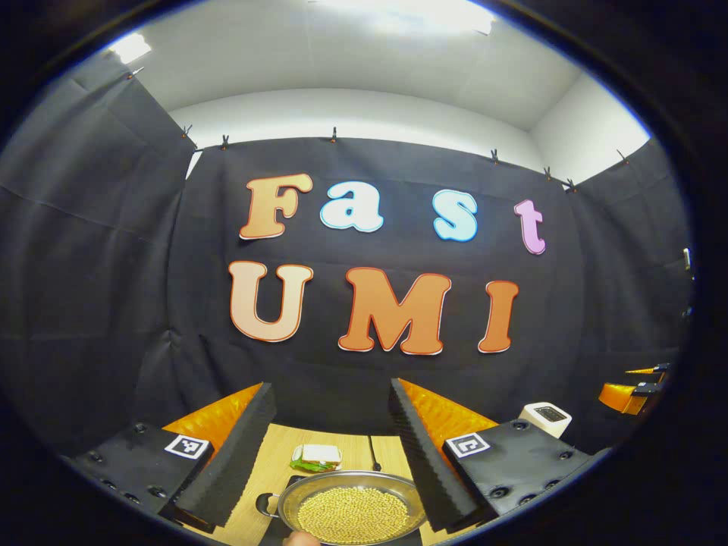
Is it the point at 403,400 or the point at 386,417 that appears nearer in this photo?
the point at 403,400

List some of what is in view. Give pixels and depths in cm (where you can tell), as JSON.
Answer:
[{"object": "dark cable", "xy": [375, 463]}, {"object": "induction cooktop", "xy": [275, 531]}, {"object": "plate", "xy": [295, 457], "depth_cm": 48.4}]

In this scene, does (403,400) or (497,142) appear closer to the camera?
(403,400)

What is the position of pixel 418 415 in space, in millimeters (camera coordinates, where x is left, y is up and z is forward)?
(-29, -76, 95)

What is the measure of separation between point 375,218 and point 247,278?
51.8 centimetres

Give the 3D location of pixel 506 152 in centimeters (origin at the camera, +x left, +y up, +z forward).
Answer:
(-98.2, 88.3, 120.5)

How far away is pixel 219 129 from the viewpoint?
1.112m

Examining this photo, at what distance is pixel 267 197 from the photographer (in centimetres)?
85.0

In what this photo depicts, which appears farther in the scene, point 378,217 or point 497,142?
point 497,142

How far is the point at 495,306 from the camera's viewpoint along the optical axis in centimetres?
79.2

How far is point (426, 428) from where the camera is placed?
83 millimetres

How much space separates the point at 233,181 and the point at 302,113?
740 mm

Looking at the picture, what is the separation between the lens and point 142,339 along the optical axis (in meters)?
0.533

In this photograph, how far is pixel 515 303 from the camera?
2.576 ft

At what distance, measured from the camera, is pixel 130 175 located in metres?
0.501

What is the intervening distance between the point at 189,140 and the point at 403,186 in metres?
1.117

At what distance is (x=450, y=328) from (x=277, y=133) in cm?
140.4

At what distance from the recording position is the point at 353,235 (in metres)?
0.830
